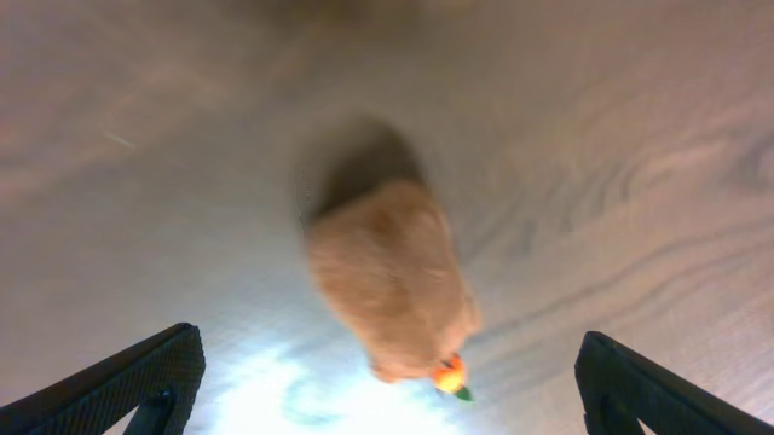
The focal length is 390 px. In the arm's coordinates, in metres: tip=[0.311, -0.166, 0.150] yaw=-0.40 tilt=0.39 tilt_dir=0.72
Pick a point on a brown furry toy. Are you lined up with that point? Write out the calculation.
Brown furry toy: pixel (382, 257)
Where the gripper would land: (349, 275)
Error right in the image ≈ 0.014 m
Error up in the image ≈ 0.009 m
Image right, in the arm's axes = (cos(yaw), sin(yaw)) = (cos(-0.40), sin(-0.40)) = (0.921, -0.389)
Image up, in the arm's axes = (-sin(yaw), cos(yaw)) = (0.389, 0.921)
Move = error right × image right + error up × image up = 0.014 × (0.921, -0.389) + 0.009 × (0.389, 0.921) = (0.016, 0.003) m
Target = tip + move = (0.311, -0.166) + (0.016, 0.003) = (0.327, -0.163) m
Distance to move = √(0.016² + 0.003²) = 0.016 m
Lined up (within 0.02 m)? 0.016 < 0.02, so yes
